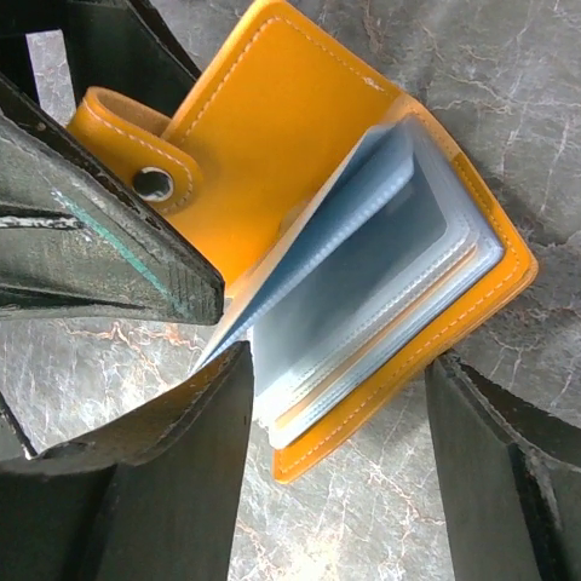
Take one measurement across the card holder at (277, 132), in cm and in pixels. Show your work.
Real size ≈ 9.2 cm
Opposite edges: (218, 53), (410, 377)
Size in the image = sqrt((410 - 218)^2 + (377 - 53)^2) = 377 px
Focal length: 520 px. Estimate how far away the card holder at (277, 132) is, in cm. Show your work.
Distance from the camera = focal length * real size / size in the image = 520 * 9.2 / 377 = 12.7 cm
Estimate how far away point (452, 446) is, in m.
0.11
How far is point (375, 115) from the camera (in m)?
0.14
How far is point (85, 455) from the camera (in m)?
0.07
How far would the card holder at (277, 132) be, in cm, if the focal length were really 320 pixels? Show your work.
Distance from the camera = focal length * real size / size in the image = 320 * 9.2 / 377 = 7.8 cm
